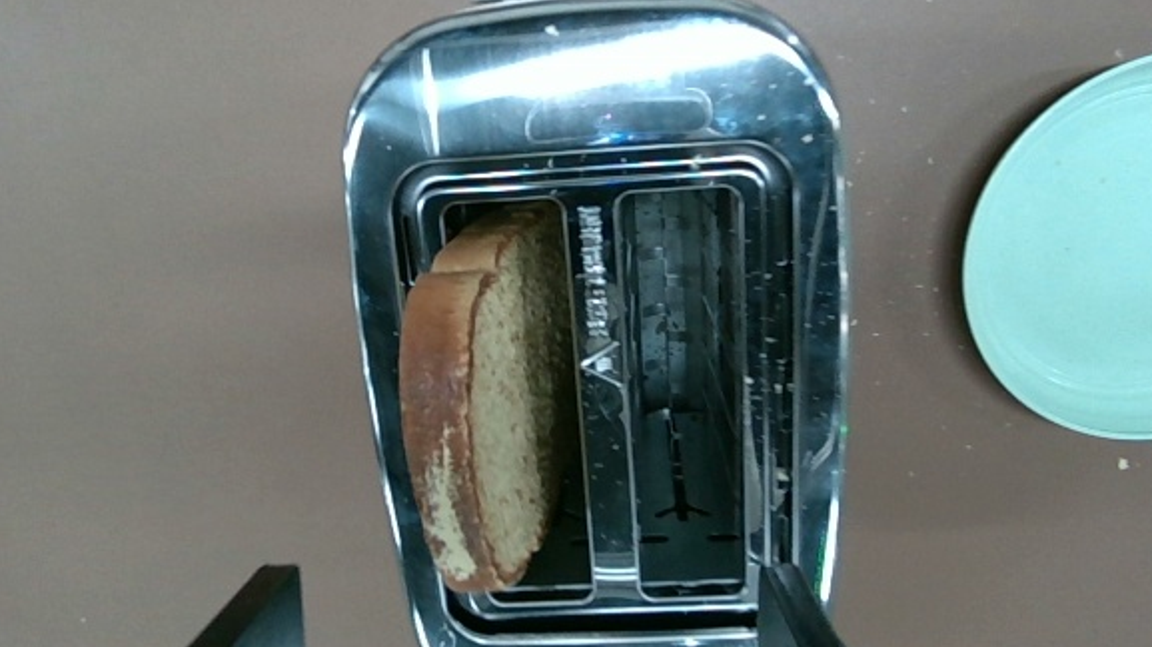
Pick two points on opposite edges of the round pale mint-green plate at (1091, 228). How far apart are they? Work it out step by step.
True size ≈ 18.3 cm
Edges: (1089, 82), (1089, 432)
Size in pixels = 432 - 82 = 350 px
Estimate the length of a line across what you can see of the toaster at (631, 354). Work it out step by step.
True size ≈ 15.0 cm
Edges: (365, 369), (845, 343)
Size in pixels = sqrt((845 - 365)^2 + (369 - 343)^2) = 481 px
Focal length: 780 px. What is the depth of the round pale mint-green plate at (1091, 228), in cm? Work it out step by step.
Distance = focal length * true size / size in pixels = 780 * 18.3 / 350 = 40.8 cm
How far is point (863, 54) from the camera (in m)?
0.384
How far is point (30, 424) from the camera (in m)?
0.462
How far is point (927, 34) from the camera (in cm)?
38.1
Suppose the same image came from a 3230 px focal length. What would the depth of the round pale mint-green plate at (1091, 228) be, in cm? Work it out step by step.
Distance = focal length * true size / size in pixels = 3230 * 18.3 / 350 = 168.9 cm
